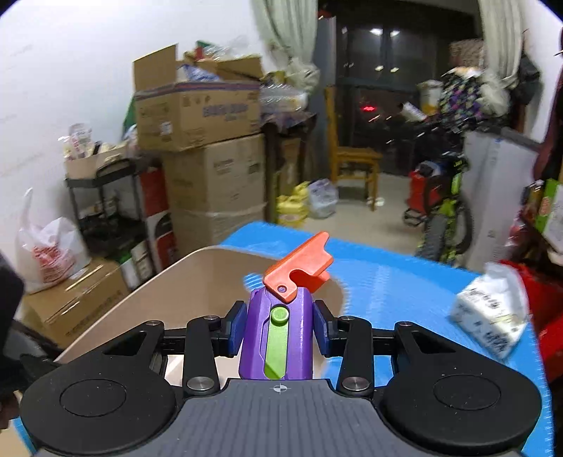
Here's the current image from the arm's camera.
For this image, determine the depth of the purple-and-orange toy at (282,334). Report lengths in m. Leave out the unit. 0.112
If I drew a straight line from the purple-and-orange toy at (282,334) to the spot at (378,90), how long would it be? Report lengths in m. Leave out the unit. 3.163
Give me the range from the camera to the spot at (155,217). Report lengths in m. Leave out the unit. 1.055
